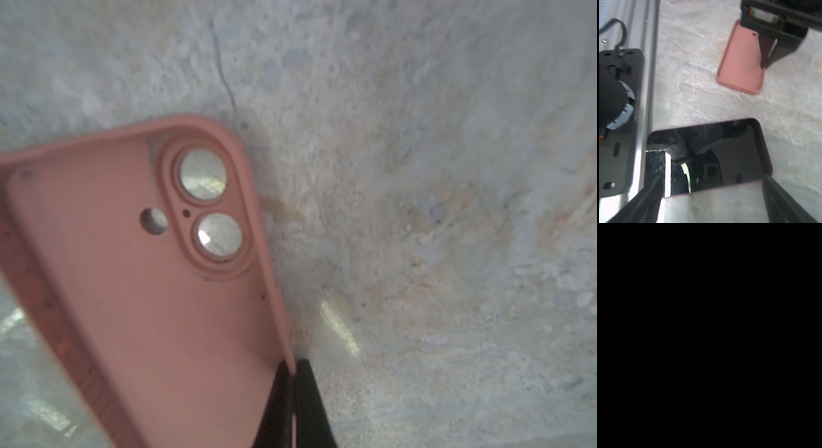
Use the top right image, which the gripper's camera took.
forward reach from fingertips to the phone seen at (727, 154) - 0.053 m
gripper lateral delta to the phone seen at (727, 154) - right 0.019 m
